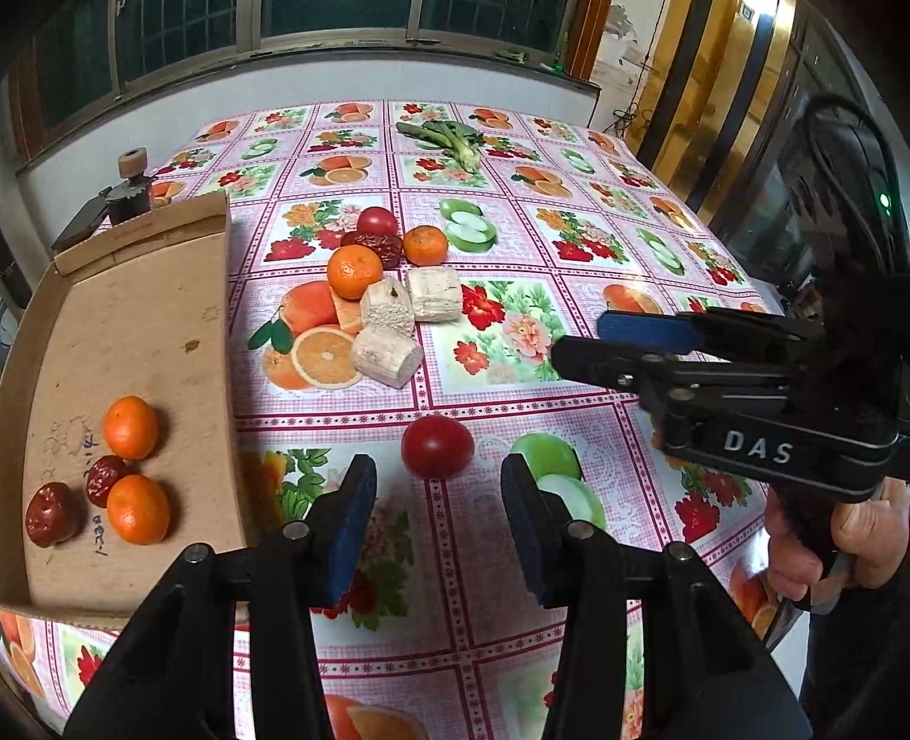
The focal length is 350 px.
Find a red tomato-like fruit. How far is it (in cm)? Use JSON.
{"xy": [437, 445], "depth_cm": 15.0}
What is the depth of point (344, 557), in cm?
7.7
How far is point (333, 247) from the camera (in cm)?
25.5
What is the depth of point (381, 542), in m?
0.144
